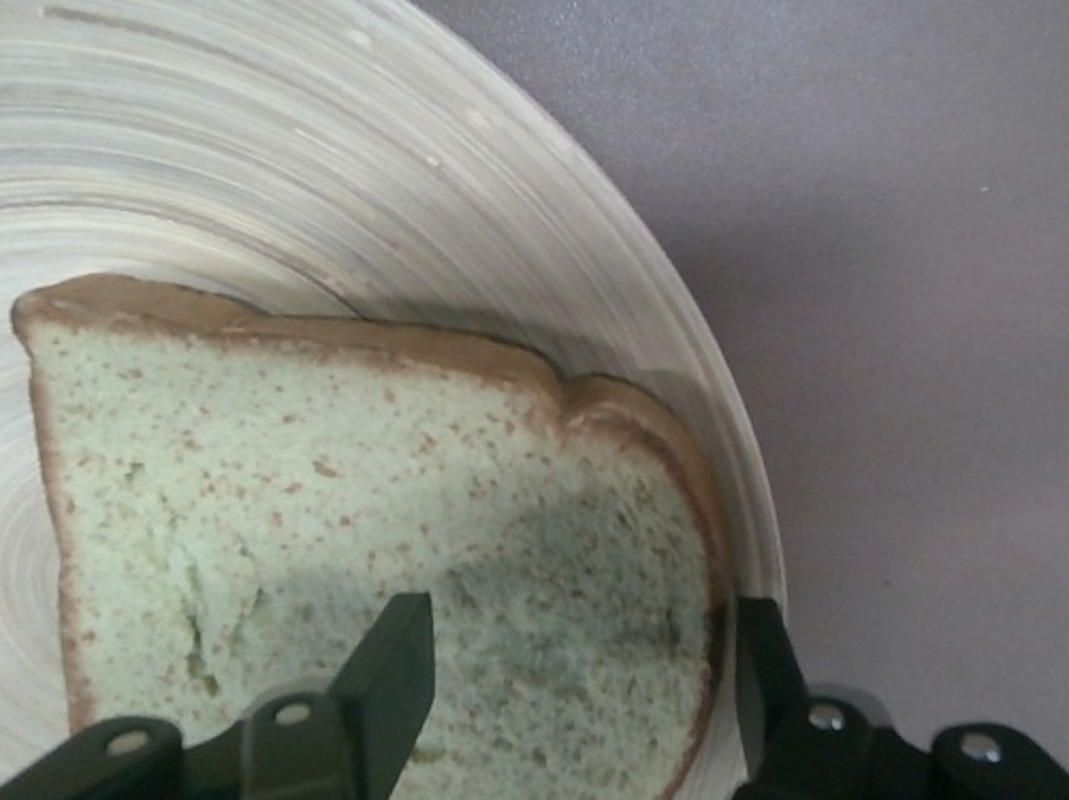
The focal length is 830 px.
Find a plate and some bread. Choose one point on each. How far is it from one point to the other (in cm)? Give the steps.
Plate: at (201, 105), depth ≈ 15.5 cm
Bread: at (259, 474), depth ≈ 16.0 cm
Offset across the image ≈ 7.1 cm
Depth offset = 16.0 − 15.5 = 0.5 cm
Total distance = √(offset across the image² + depth offset²) = √(7.1² + 0.5²) = 7.1 cm
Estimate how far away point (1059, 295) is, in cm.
19.9
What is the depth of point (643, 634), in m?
0.158
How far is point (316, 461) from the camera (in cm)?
15.8
